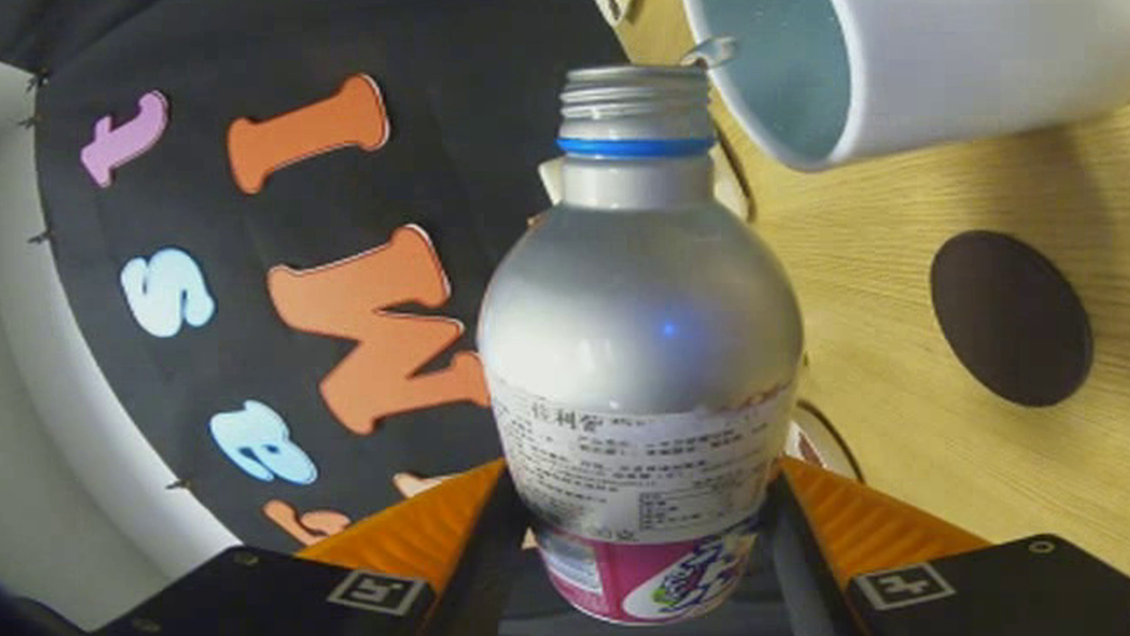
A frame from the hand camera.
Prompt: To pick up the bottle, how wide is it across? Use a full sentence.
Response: The bottle is roughly 5.9cm across.

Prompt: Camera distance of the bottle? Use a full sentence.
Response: Seen from the camera, the bottle lies at a depth of 9.1cm.

